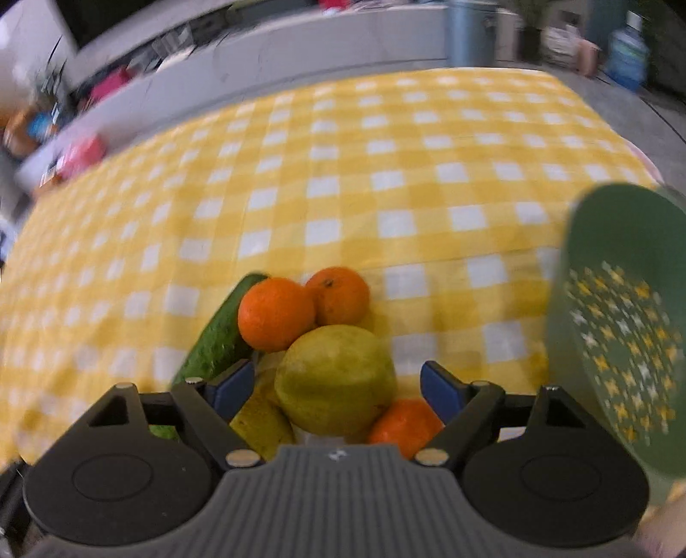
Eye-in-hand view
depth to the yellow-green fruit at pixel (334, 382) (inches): 5.9
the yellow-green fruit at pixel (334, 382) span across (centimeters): 6.2
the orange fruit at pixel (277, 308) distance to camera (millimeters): 174
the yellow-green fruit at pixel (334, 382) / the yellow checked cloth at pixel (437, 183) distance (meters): 0.206
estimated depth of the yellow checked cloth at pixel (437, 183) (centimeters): 27.0
